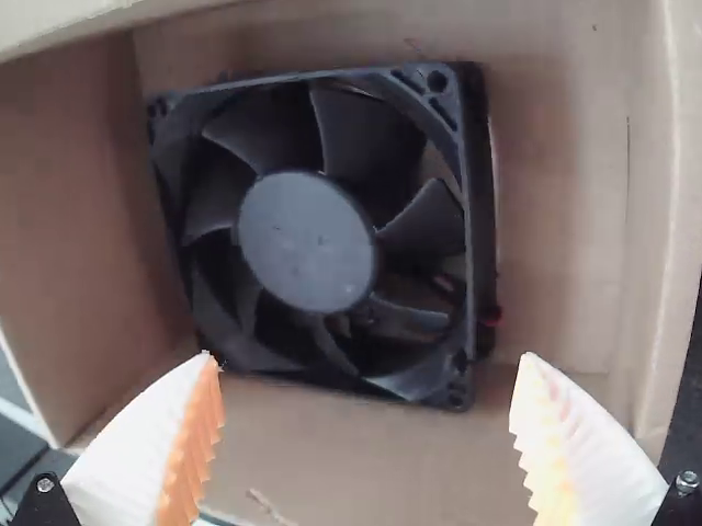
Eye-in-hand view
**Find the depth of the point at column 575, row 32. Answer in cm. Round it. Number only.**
14

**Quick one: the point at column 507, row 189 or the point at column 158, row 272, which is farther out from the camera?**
point at column 158, row 272

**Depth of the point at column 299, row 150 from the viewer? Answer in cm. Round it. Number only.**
16

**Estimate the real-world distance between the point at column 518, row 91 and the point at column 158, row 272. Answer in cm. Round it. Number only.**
14

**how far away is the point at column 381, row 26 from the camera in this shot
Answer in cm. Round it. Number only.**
16

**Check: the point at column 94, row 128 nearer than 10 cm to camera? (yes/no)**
No

